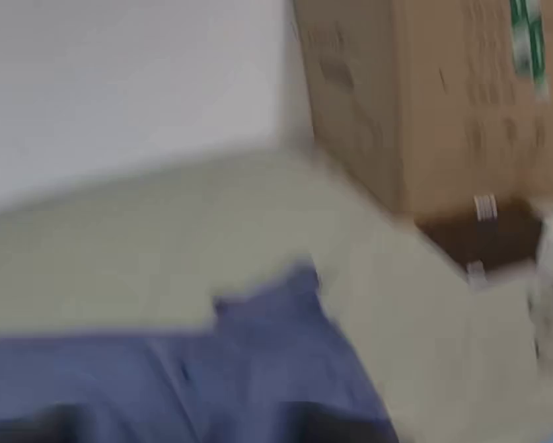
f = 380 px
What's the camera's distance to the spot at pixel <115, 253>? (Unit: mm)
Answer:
Approximately 691 millimetres.
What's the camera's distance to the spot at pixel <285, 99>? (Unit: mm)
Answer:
Approximately 1112 millimetres.
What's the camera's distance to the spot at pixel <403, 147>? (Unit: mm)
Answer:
Approximately 594 millimetres.
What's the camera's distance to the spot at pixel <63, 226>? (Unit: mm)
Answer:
Approximately 861 millimetres.
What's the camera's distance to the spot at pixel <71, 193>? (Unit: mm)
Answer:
Approximately 1104 millimetres.
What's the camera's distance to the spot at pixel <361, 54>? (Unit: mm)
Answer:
Approximately 664 millimetres.
